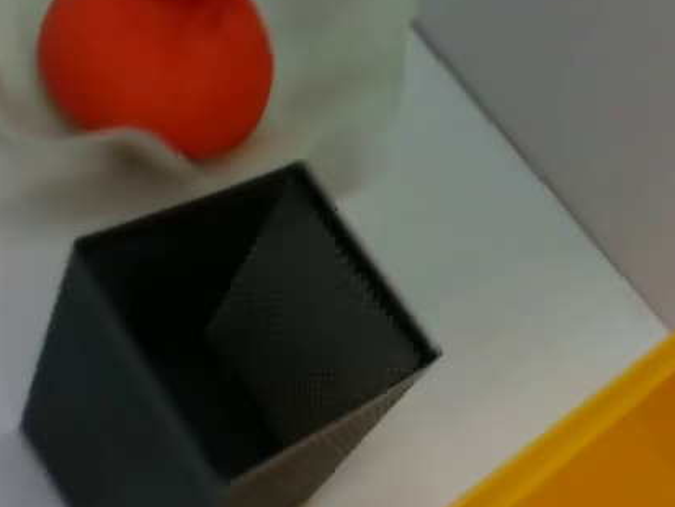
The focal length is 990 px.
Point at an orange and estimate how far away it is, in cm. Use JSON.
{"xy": [154, 40], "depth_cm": 37.0}
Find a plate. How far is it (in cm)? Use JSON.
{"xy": [368, 26], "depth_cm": 46.1}
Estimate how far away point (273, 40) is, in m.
0.457
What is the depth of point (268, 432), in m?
0.352
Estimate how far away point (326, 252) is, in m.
0.291
